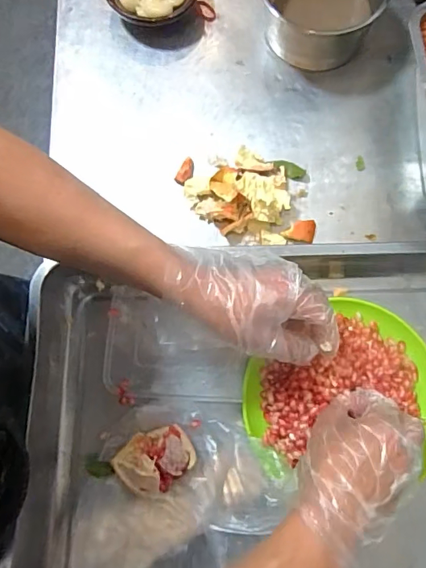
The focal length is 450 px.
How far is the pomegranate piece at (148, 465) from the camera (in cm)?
42.7
